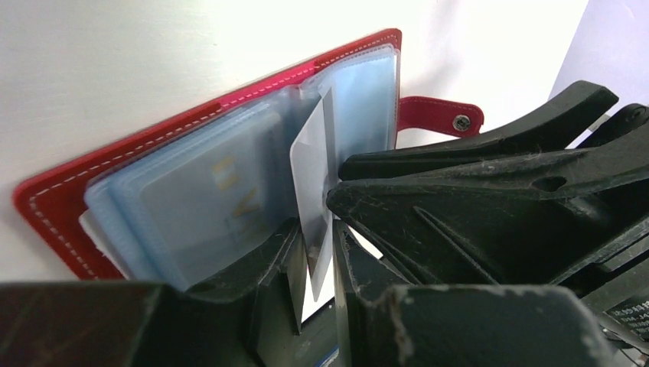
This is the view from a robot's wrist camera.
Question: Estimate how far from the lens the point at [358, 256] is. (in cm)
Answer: 9.6cm

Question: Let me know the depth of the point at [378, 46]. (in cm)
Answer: 15.6cm

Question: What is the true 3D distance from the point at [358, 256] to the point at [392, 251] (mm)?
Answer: 49mm

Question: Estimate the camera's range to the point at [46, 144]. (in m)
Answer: 0.078m

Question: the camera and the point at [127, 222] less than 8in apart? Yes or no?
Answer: yes

